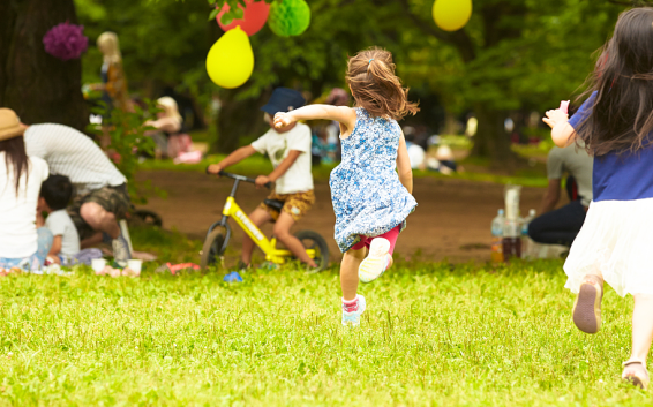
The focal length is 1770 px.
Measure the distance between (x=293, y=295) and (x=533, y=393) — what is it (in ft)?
17.4

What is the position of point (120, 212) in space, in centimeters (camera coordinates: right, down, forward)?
(-193, 9, 1658)

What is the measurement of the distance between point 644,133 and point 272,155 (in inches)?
310

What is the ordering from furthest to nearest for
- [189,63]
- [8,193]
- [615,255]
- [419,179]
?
1. [189,63]
2. [419,179]
3. [8,193]
4. [615,255]

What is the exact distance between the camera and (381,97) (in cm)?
1049

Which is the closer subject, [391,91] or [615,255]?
[615,255]

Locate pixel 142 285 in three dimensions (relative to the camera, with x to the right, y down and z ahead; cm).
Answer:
(-145, 65, 1397)

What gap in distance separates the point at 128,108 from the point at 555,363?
847 inches

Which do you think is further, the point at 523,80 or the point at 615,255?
the point at 523,80

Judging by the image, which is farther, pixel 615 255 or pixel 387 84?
pixel 387 84

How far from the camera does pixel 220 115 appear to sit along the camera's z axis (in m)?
47.4

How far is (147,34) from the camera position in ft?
170

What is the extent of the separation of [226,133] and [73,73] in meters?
27.3

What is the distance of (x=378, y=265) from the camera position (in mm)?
9962

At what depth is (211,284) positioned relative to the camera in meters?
14.2

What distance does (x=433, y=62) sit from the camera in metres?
78.8

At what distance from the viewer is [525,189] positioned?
36614 millimetres

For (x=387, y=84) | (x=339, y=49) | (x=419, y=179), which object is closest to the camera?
(x=387, y=84)

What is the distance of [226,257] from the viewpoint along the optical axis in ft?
61.0

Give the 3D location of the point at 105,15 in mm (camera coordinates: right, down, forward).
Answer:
(-7118, -6059, 57061)

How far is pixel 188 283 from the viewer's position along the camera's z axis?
46.8 feet

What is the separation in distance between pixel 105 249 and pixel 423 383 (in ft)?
32.7

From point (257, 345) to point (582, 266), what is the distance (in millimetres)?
1960
